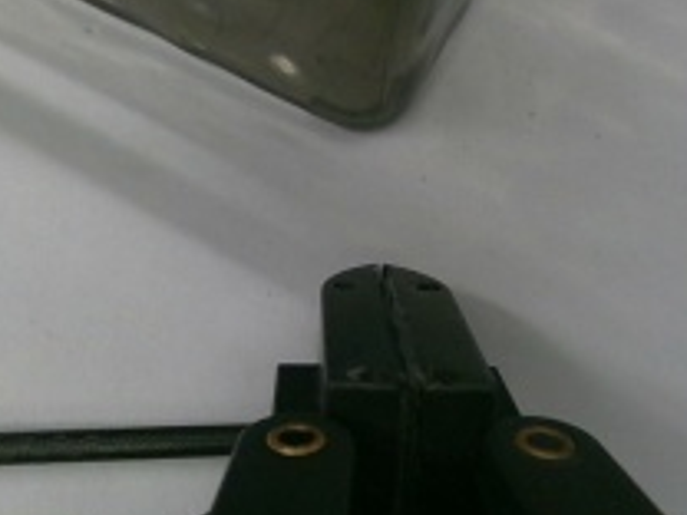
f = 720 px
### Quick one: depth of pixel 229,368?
The depth is 0.108 m.

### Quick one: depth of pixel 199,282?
The depth is 0.112 m.

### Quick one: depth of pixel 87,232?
The depth is 0.115 m.

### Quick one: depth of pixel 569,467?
The depth is 0.066 m.

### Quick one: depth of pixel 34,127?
The depth is 0.122 m.

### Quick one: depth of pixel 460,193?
The depth is 0.121 m.

